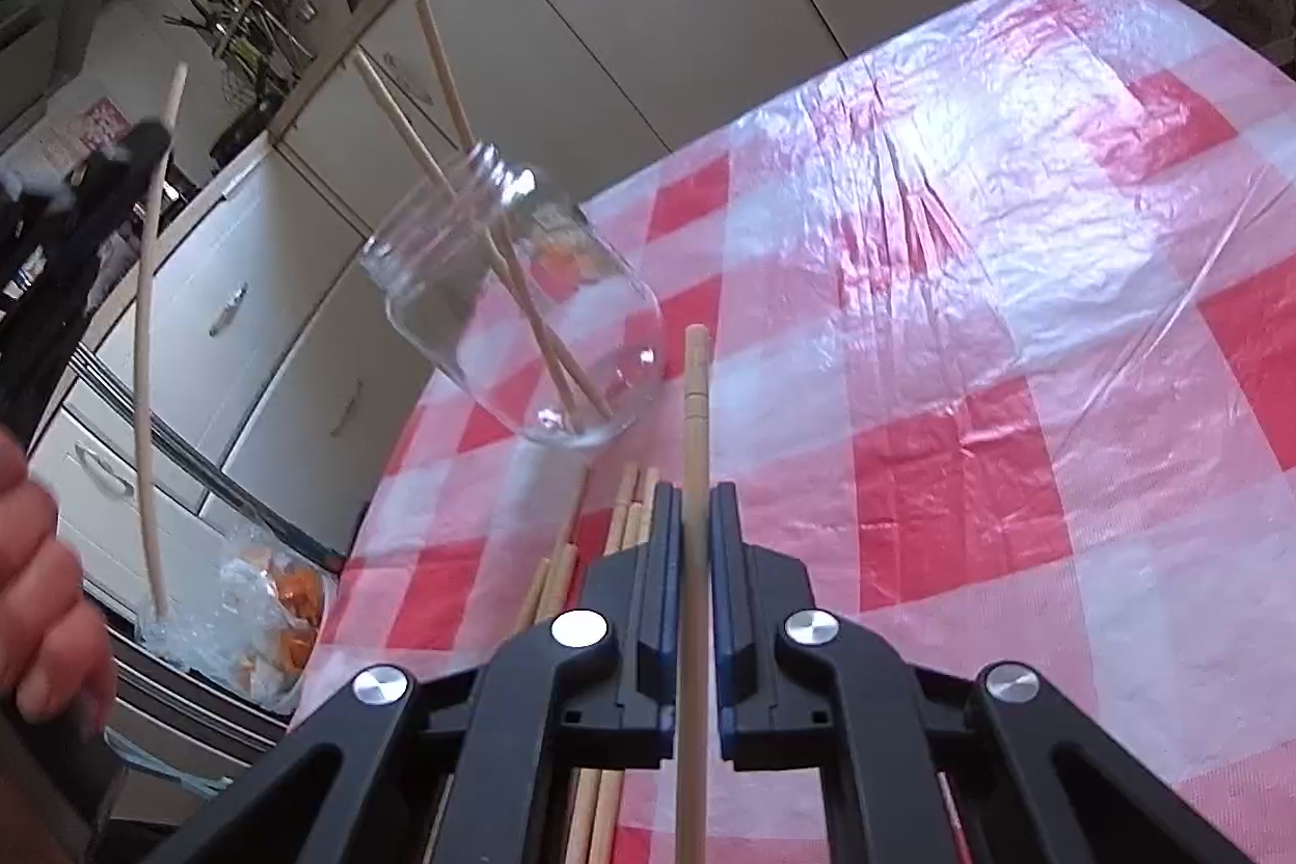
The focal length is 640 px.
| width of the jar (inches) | 3.1 |
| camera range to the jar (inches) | 9.2 |
